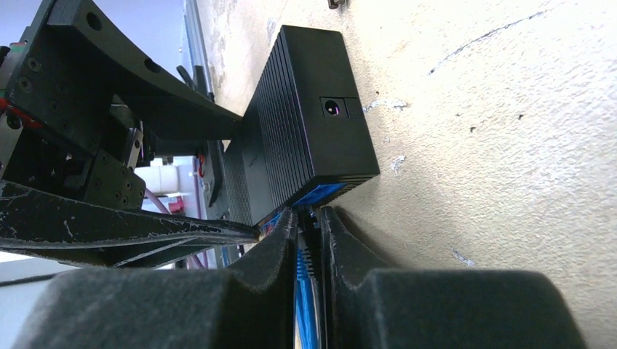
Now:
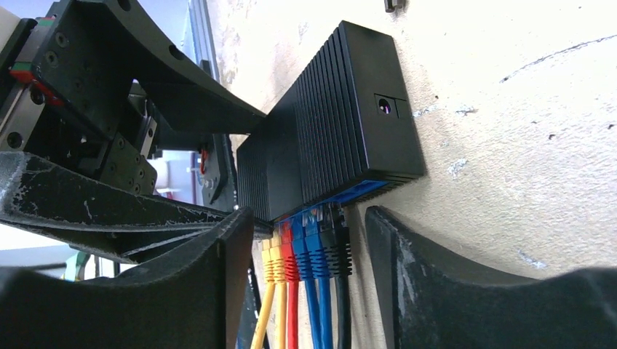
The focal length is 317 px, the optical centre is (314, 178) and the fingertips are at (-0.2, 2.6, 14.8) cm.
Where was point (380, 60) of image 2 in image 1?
[325, 61]
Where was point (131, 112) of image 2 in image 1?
[115, 125]
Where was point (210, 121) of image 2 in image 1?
[192, 129]
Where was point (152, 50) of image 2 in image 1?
[127, 66]
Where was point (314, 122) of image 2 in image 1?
[273, 129]
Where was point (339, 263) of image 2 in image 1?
[312, 265]
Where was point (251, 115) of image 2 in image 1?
[232, 121]
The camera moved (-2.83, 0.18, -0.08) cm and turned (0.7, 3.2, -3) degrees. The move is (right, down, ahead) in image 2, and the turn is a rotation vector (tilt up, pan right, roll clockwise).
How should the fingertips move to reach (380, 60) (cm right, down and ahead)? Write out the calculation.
In image 1: (325, 61)
Lens distortion: small
Without the rotation = (325, 61) rotated by (-0.7, -3.2, 3) degrees = (313, 66)
Parallax in x = 313 − 380 = -67 px
Pixels from centre = 313 − 314 = -1 px
Depth = (focal length × move right − pixels from centre × move ahead) ÷ parallax = (317 × (-2.83) − (-1) × (-0.08)) ÷ (-67) = (-897.11 − 0.08) ÷ (-67) = -897.19 ÷ (-67) = 13.4 cm
Right of the camera = (x − centre x) × depth ÷ focal length = (380 − 314) × 13.4 ÷ 317 = 2.8 cm
Down from the camera = (y − centre y) × depth ÷ focal length = (60 − 178) × 13.4 ÷ 317 = -5.0 cm
Offset = (right, down, depth) − fingertips = (2.8, -5.0, 13.4) − (-0.2, 2.6, 14.8) = (3.0, -7.6, -1.4) cm
Between the fingers? no
